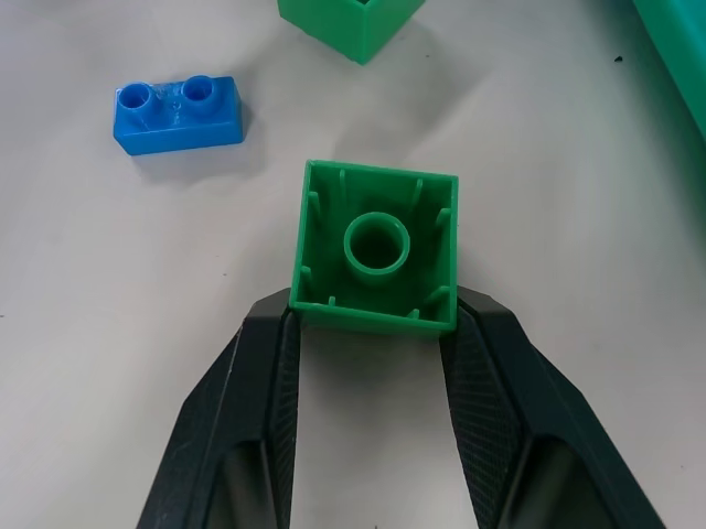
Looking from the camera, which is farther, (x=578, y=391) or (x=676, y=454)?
(x=676, y=454)

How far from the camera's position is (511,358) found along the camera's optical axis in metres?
0.066

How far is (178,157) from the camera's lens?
12.6cm

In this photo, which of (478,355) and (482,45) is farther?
(482,45)

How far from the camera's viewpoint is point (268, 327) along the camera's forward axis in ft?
0.243

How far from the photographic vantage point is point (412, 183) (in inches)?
3.51

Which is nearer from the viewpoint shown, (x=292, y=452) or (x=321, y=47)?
(x=292, y=452)

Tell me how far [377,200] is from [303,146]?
1.58 inches

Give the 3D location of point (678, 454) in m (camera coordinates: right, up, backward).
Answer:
(0.073, -0.042, -0.095)

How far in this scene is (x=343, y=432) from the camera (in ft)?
0.310

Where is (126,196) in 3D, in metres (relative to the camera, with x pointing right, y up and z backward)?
(-0.062, 0.019, -0.122)

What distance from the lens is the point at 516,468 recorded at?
2.37 inches

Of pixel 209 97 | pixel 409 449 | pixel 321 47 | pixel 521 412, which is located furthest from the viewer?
pixel 321 47

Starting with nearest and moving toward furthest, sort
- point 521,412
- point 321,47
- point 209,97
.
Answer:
point 521,412 < point 209,97 < point 321,47

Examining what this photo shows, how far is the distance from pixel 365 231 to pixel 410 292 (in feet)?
0.057

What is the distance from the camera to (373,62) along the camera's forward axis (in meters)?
0.135

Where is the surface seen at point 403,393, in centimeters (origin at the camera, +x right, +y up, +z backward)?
(1.2, -2.9, -9.6)

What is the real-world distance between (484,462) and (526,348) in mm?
19

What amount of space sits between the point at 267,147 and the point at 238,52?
0.038 m

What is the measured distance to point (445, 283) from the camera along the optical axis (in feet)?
0.275

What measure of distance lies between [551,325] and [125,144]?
0.121 m

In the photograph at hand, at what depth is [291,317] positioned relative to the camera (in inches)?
3.20
